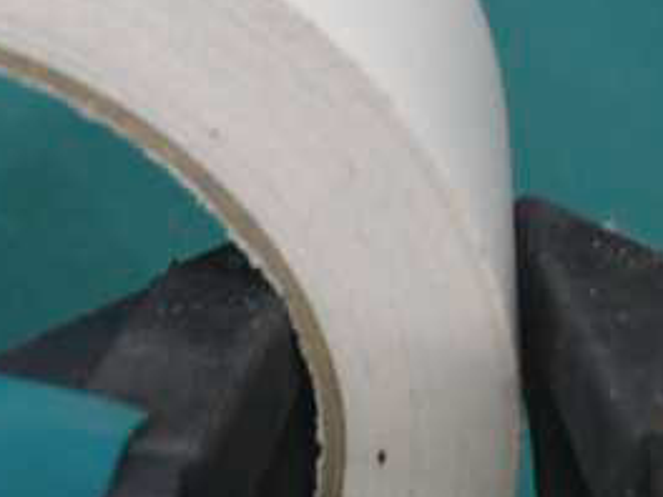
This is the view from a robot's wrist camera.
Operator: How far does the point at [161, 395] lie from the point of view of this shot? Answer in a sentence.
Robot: It's roughly 9.7 cm from the lens.
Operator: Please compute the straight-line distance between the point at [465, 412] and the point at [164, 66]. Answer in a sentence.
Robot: That's roughly 3.7 cm.
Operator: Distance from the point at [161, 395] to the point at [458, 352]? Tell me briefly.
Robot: 3.1 cm or so.
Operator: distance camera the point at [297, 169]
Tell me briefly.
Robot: 11.2 cm from the camera.
